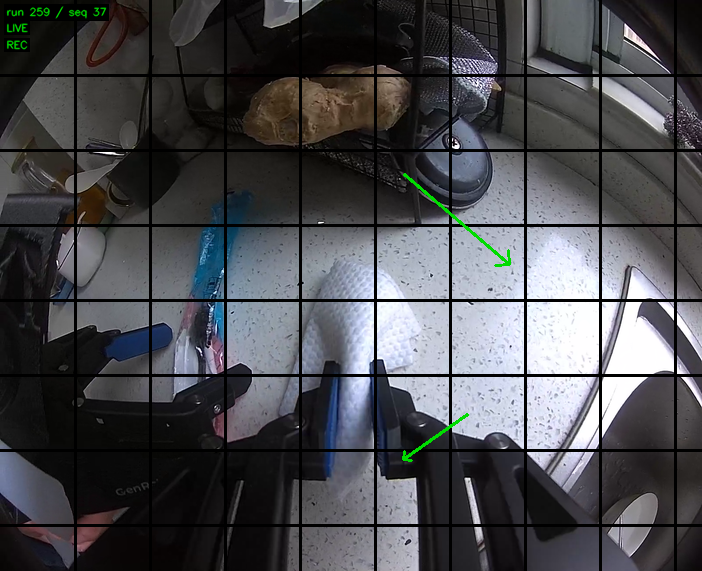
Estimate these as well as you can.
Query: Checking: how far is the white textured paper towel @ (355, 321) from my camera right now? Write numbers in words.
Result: five inches
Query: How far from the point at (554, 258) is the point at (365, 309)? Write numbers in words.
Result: five inches
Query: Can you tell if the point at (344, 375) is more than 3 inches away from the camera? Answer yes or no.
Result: yes
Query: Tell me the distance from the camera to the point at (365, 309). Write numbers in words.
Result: five inches
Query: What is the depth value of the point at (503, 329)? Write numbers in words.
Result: five inches
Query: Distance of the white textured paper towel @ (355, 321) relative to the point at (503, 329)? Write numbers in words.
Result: three inches
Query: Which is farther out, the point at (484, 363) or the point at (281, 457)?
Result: the point at (484, 363)
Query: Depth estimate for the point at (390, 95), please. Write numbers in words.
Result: four inches
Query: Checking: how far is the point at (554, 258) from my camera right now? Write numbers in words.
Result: five inches
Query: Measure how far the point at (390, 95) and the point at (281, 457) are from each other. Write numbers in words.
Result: six inches
